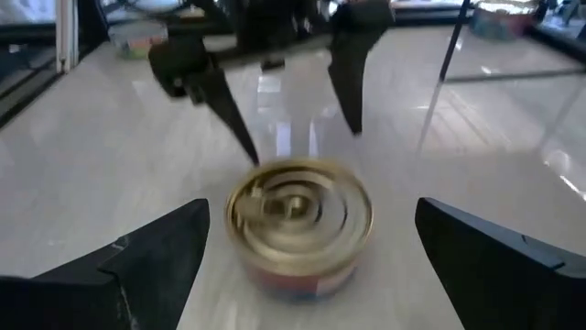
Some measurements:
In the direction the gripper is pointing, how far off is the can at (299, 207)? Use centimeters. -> 5.3 centimeters
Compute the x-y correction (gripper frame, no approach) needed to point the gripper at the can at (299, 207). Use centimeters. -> 0.7 centimeters to the left, 2.5 centimeters down
